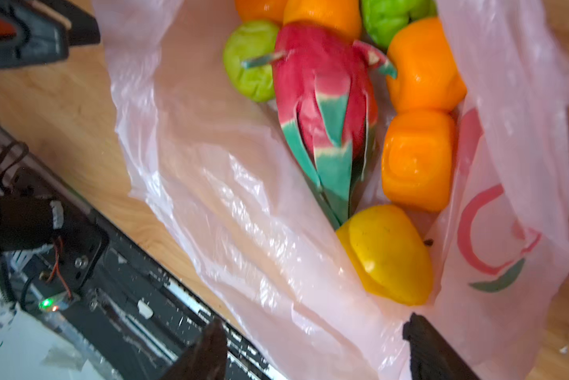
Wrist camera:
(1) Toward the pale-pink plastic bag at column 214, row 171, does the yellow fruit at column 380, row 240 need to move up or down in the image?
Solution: up
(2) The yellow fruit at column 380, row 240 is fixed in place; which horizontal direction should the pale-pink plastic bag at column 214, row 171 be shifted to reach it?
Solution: right
